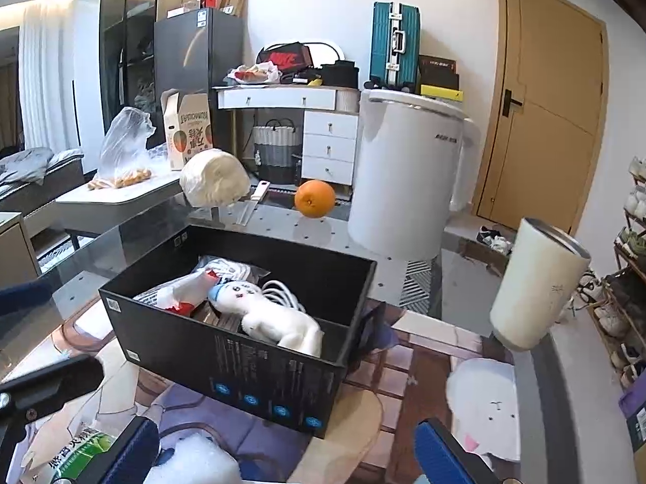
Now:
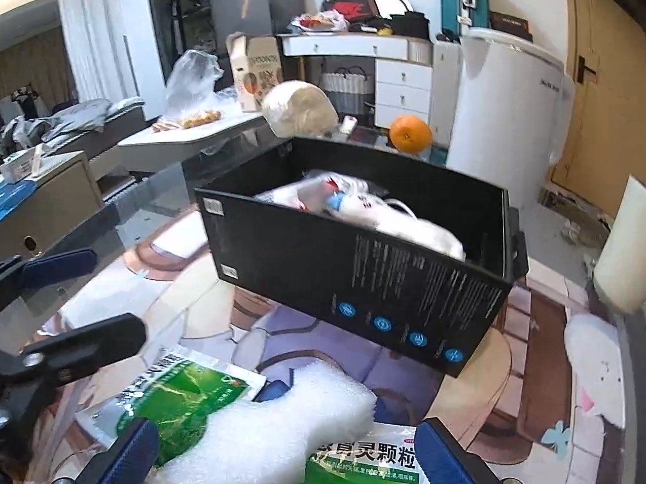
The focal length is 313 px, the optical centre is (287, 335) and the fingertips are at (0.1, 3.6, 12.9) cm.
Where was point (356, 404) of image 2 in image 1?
[223, 468]
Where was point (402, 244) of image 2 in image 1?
[248, 340]
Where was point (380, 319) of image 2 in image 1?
[248, 396]
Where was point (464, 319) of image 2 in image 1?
[311, 394]
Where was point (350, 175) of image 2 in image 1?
[236, 260]
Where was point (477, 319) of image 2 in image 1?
[322, 394]
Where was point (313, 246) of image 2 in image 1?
[186, 341]
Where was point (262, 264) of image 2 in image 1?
[154, 352]
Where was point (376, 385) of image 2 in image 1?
[248, 451]
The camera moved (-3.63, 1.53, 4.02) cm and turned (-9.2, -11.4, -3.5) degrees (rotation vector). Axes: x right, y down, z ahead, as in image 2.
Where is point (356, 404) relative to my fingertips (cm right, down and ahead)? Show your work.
Match in image 1: (223, 468)
Lens distortion: too large to triangulate
Depth by eye ≈ 12.8 cm
Right of the camera ≈ 3.0 cm
Down from the camera ≈ 2.9 cm
From the fingertips = (right, down, depth) − fingertips = (3.0, 2.9, 12.8) − (0.1, 3.6, 12.9) = (2.9, -0.7, -0.1) cm
Between the fingers? maybe
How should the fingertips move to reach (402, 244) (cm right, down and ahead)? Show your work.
Match in image 1: (248, 340)
Lens distortion: too large to triangulate
Depth by eye ≈ 12.1 cm
Right of the camera ≈ 4.9 cm
Down from the camera ≈ -3.8 cm
From the fingertips = (right, down, depth) − fingertips = (4.9, -3.8, 12.1) − (0.1, 3.6, 12.9) = (4.8, -7.4, -0.8) cm
Between the fingers? no
